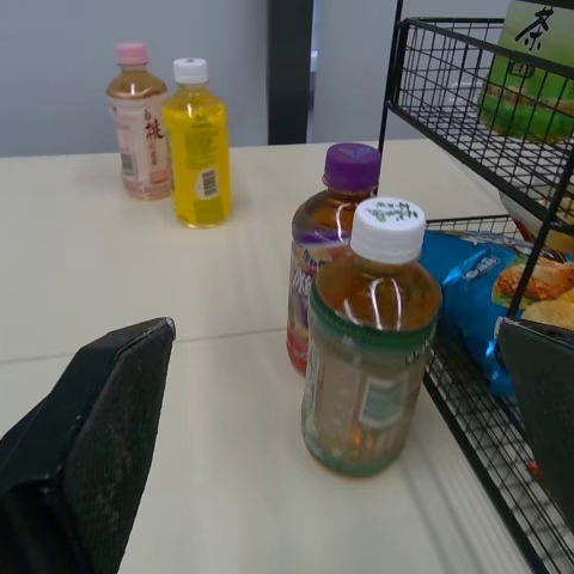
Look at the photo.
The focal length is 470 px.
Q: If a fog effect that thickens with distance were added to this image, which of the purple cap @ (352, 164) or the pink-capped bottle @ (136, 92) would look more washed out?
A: the pink-capped bottle
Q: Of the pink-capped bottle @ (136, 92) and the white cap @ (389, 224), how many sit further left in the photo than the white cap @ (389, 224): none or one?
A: one
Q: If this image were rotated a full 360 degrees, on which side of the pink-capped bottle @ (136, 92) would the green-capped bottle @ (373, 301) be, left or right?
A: right
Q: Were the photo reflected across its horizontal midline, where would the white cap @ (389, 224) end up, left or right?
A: right
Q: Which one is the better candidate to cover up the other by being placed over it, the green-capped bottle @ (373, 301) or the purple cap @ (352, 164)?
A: the green-capped bottle
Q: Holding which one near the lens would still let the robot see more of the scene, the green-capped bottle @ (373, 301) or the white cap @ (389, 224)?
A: the white cap
